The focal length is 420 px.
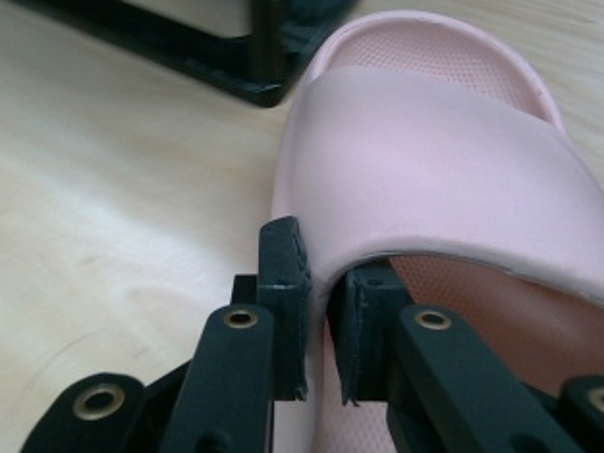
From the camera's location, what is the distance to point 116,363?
163 millimetres

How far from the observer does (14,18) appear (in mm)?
262

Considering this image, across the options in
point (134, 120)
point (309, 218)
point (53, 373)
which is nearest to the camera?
point (309, 218)

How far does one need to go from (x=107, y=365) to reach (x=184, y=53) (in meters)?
0.17

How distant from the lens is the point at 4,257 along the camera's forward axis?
0.599ft

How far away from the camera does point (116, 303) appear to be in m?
0.17

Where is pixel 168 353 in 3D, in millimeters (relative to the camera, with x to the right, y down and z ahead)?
(-53, 51, 165)

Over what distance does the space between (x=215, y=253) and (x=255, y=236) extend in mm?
20

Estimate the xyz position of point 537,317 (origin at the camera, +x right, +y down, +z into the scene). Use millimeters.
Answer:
(72, 28, 132)

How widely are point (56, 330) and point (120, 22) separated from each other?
186 mm

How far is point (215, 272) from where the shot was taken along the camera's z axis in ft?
0.60

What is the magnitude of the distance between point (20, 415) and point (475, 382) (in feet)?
0.55

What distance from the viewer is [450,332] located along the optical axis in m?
0.07

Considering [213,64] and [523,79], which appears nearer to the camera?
[523,79]

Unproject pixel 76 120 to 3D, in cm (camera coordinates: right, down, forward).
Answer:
(-12.4, -5.8, 22.2)

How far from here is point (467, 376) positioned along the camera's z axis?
0.06 meters

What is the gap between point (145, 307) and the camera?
0.570 ft

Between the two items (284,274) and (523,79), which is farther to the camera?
(523,79)

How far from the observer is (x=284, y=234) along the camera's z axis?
9.6cm

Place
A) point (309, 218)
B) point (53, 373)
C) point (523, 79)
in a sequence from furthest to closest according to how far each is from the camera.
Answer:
point (523, 79), point (53, 373), point (309, 218)

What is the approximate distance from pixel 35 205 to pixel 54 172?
20 mm

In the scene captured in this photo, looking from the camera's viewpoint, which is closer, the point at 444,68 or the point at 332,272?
the point at 332,272

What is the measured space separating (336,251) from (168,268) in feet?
0.38
